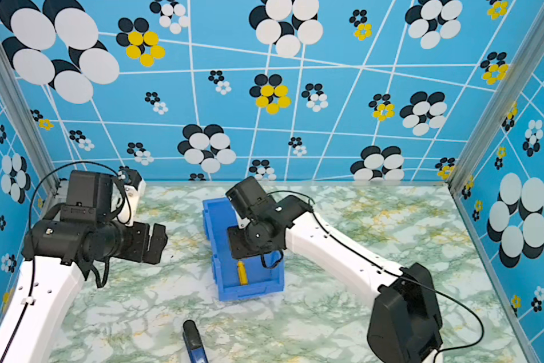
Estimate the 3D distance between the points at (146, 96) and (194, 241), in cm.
38.5
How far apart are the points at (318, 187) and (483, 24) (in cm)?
53.5
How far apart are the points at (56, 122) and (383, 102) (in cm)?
84.6
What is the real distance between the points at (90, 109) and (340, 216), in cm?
71.7
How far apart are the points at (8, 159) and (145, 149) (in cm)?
34.6
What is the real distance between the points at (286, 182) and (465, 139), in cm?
49.5
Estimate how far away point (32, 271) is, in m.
0.488
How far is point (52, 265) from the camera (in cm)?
49.4
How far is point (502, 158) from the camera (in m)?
1.060
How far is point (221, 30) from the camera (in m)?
0.927
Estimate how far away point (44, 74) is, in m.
1.005
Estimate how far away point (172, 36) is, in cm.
93.4
